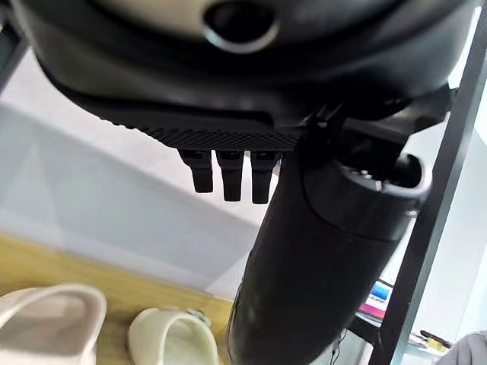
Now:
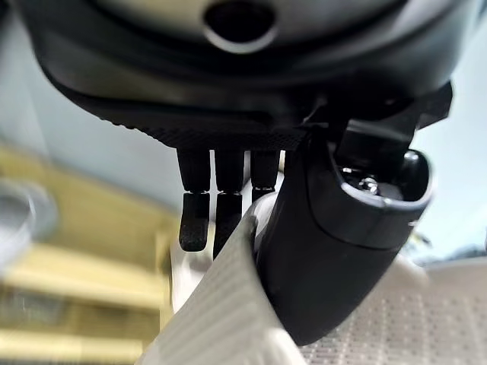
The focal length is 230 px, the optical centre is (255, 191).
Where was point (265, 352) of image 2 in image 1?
out of view
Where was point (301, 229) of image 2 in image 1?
on the gripper
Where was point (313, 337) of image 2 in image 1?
out of view
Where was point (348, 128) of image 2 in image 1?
on the gripper
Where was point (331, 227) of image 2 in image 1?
on the gripper
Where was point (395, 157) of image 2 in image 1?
on the gripper
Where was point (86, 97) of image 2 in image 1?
on the gripper
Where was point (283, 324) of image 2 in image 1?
out of view
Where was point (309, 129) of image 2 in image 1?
on the gripper
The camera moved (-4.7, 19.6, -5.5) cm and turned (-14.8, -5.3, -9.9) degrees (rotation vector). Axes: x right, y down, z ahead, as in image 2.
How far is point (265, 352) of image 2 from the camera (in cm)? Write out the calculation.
Match in image 1: out of view, so can't triangulate
Depth by eye ≈ 5.6 cm
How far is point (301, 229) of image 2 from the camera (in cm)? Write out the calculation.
Match in image 1: it moves with the camera, so can't triangulate
Depth by eye ≈ 6.2 cm
